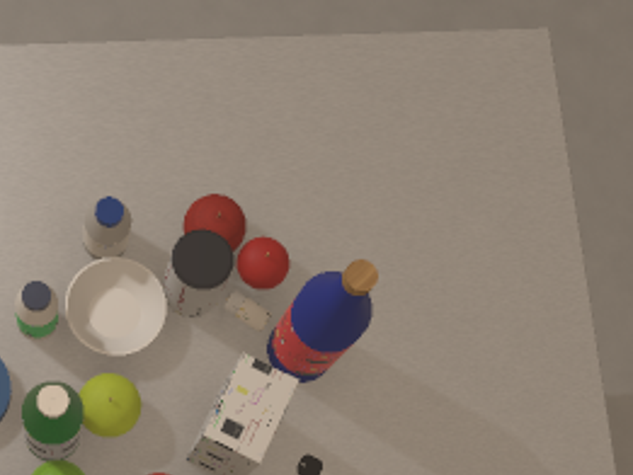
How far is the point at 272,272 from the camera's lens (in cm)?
144.0

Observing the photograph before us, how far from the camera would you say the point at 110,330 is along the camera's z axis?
1.430m

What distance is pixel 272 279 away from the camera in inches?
56.85

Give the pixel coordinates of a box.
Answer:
(243, 420)

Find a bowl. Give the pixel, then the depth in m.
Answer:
[115,306], 1.440 m

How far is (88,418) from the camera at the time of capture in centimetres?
134.8

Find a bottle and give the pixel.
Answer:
(37, 311)

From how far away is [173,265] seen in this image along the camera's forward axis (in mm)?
1348

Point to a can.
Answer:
(197,272)

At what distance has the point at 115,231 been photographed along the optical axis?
1.382m
